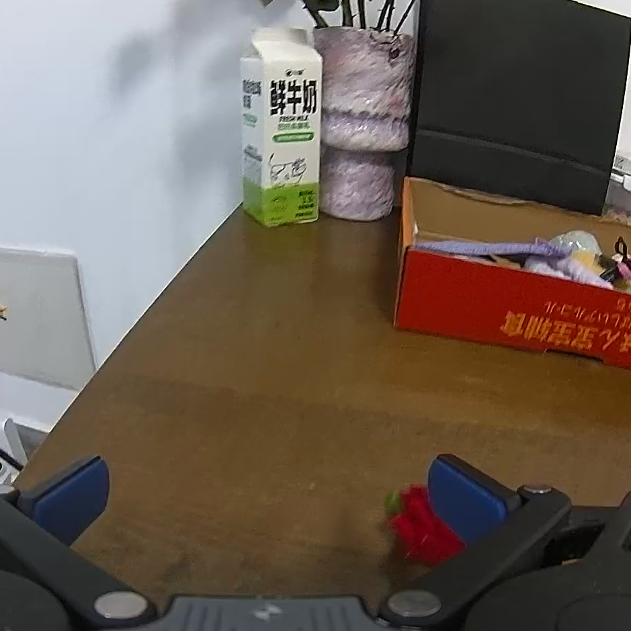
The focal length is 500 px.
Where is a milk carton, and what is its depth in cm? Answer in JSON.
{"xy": [280, 64], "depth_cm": 48.1}
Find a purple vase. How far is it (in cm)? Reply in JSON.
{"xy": [366, 64], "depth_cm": 49.2}
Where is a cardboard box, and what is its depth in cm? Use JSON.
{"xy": [482, 301], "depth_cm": 35.8}
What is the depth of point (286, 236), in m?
0.556
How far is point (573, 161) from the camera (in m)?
0.491
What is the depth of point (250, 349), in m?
0.369
